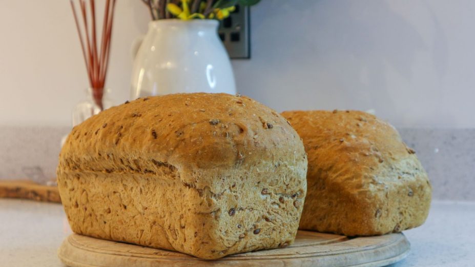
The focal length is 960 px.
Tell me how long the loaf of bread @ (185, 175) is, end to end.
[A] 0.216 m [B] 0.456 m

A

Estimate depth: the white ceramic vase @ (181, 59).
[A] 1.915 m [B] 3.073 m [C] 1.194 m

C

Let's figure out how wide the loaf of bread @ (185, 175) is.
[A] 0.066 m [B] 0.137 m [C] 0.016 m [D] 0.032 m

B

